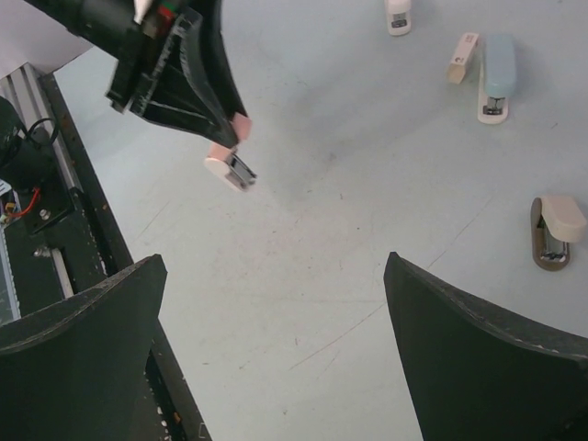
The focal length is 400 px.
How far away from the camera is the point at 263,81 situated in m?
0.557

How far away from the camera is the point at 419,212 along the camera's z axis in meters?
0.416

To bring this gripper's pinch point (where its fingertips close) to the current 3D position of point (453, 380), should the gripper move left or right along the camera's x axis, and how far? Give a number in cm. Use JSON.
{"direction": "right", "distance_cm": 4.5}

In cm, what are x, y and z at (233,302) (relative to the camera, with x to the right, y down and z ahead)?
(-6.4, 8.7, 41.6)

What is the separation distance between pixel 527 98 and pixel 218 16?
14.12 inches

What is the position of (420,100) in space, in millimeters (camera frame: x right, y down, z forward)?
(151, -144, 481)

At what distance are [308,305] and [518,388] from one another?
0.334 m

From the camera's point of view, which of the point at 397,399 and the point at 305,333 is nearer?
the point at 397,399

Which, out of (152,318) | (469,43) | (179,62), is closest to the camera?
(152,318)

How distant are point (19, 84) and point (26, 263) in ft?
1.308

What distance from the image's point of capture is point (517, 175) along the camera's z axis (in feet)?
1.347

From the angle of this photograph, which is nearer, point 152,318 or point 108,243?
point 152,318

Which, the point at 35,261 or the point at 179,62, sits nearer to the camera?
the point at 179,62

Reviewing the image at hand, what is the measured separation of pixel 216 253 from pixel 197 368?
12.5 cm

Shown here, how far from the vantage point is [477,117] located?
45.3cm

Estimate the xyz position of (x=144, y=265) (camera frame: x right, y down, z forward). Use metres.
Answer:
(-0.049, 0.015, 0.127)

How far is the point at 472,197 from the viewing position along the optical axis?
16.17 inches

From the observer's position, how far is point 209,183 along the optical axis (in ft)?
1.629

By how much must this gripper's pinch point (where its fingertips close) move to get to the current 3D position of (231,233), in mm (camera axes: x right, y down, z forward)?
(-64, -1, 305)

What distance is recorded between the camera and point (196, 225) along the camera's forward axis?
472 millimetres

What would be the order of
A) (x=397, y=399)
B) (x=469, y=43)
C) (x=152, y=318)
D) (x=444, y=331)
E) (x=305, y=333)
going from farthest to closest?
(x=469, y=43)
(x=305, y=333)
(x=397, y=399)
(x=152, y=318)
(x=444, y=331)

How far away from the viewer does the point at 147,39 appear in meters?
0.237

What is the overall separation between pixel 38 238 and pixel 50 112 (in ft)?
0.846

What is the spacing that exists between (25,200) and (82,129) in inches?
5.51

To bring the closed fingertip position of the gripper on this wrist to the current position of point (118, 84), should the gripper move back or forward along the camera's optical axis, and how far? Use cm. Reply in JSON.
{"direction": "forward", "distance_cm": 12.0}

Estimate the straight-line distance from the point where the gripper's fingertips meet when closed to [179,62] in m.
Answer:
0.173

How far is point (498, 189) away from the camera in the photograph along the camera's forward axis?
16.05 inches
